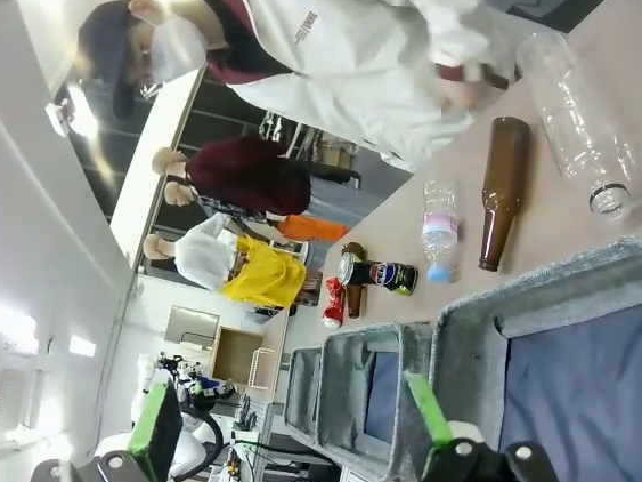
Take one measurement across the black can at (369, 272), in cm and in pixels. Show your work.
Real size ≈ 13.9 cm
Edges: (338, 267), (416, 280)
Size in the image = √((416 − 338)² + (280 − 267)²) = 79 px
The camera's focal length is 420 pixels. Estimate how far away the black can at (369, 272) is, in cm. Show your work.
Distance from the camera = focal length × real size / size in the image = 420 × 13.9 / 79 = 73.9 cm
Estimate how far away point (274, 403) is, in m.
2.339
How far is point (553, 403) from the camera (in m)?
0.330
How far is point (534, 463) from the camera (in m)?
0.083
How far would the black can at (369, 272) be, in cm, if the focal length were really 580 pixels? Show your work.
Distance from the camera = focal length × real size / size in the image = 580 × 13.9 / 79 = 102.1 cm
